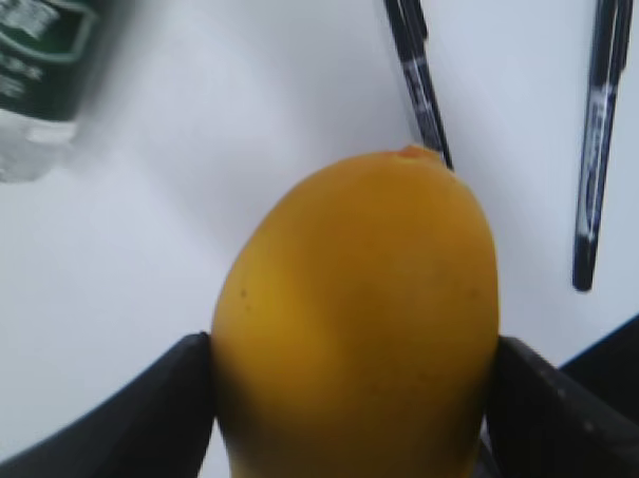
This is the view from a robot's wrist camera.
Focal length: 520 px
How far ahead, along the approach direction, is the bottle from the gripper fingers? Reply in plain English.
The bottle lies ahead of the gripper tips, along the gripper axis, by 7.0 cm.
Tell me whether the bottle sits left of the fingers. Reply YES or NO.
YES
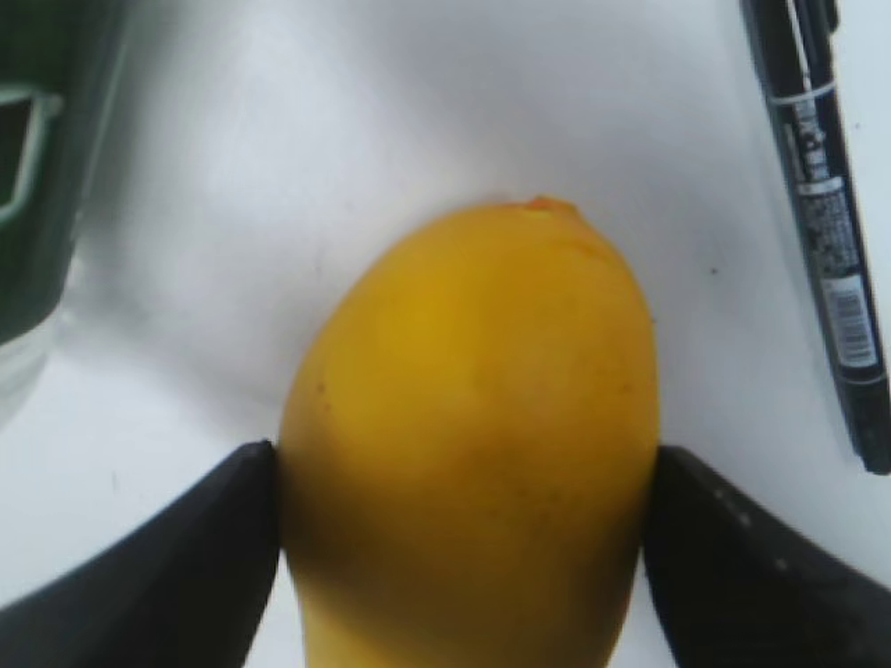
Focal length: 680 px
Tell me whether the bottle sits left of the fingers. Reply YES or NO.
YES
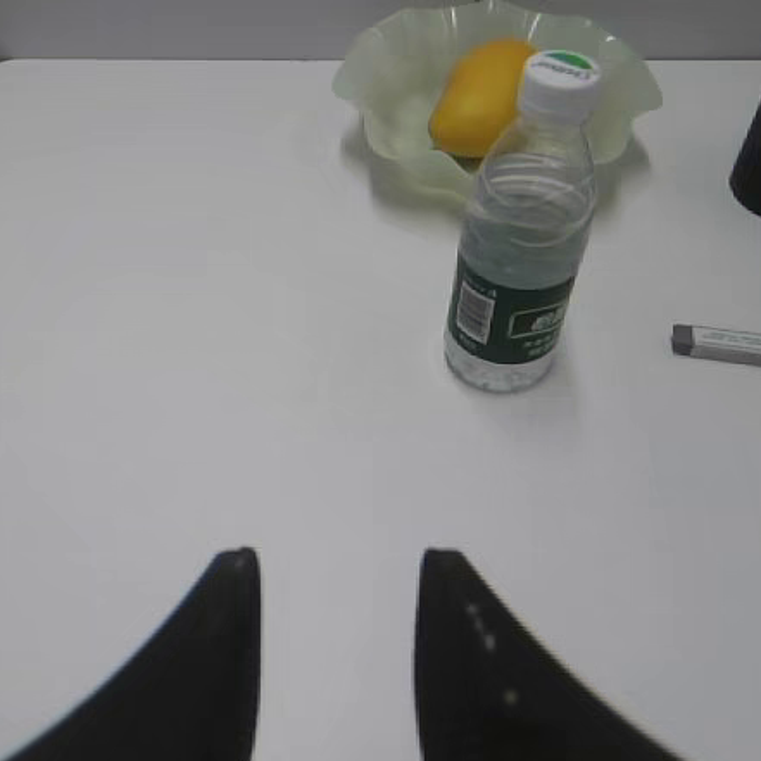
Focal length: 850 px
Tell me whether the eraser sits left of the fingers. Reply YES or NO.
NO
